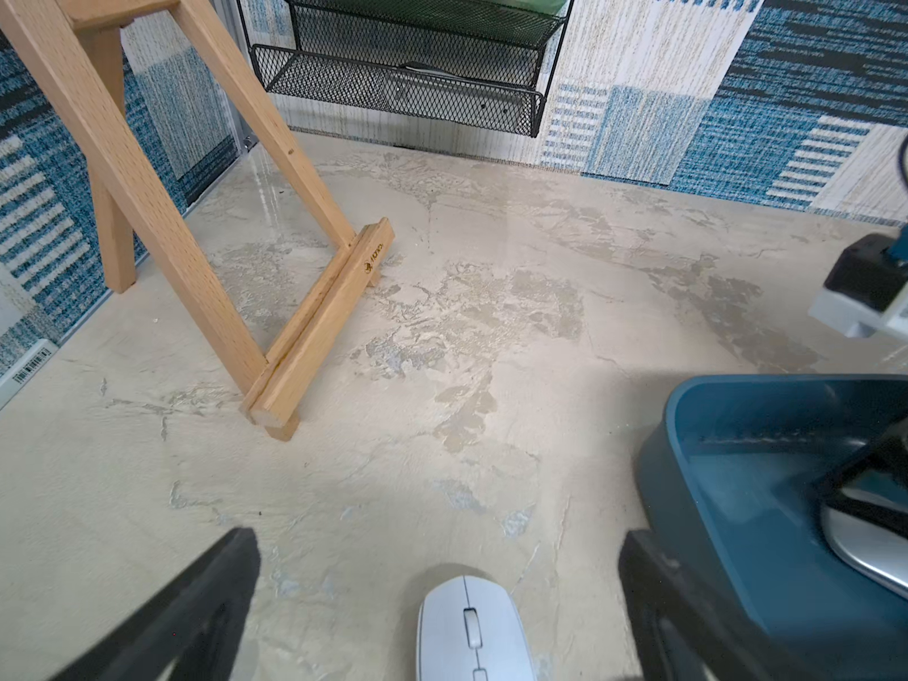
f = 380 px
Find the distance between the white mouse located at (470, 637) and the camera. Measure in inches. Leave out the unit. 7.2
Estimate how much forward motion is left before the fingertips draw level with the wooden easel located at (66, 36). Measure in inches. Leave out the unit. 5.1
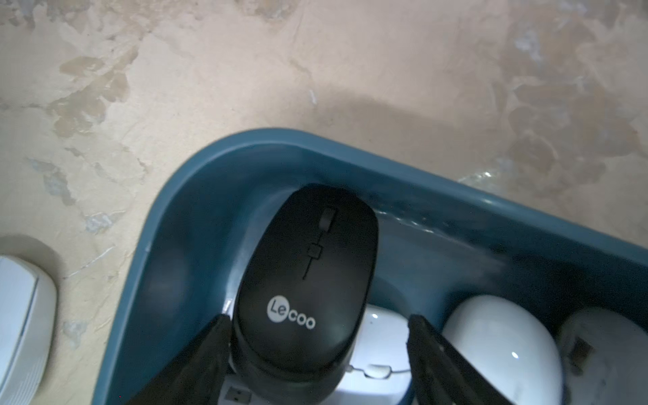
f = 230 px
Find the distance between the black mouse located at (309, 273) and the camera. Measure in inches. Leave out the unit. 3.8
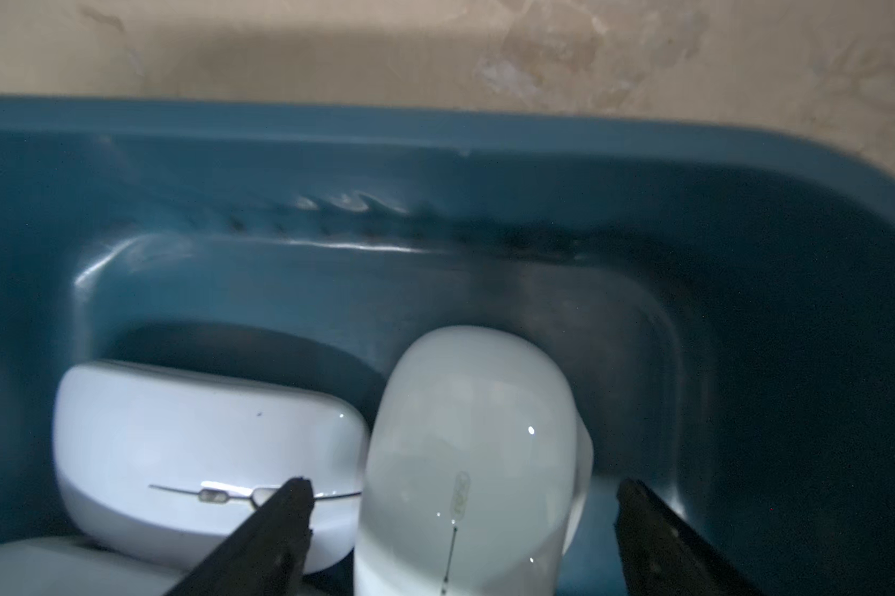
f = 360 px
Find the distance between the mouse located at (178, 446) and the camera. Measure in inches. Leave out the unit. 4.3
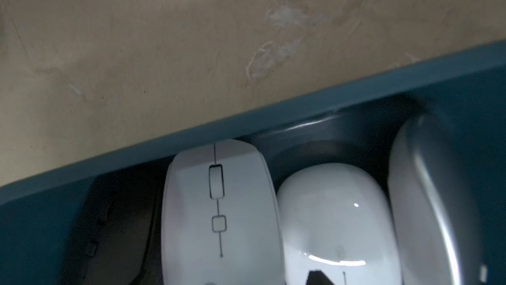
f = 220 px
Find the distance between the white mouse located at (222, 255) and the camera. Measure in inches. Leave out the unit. 3.8
